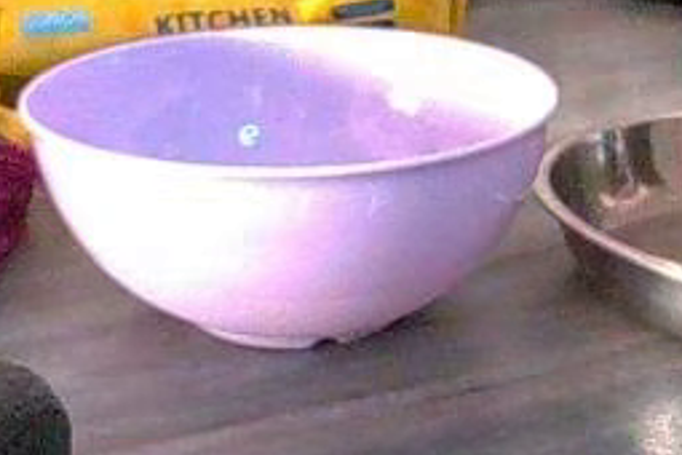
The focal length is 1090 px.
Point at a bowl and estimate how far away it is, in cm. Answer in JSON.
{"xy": [290, 177], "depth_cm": 24.0}
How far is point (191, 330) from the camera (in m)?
0.304
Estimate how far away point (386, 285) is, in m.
0.272
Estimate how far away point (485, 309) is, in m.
0.311
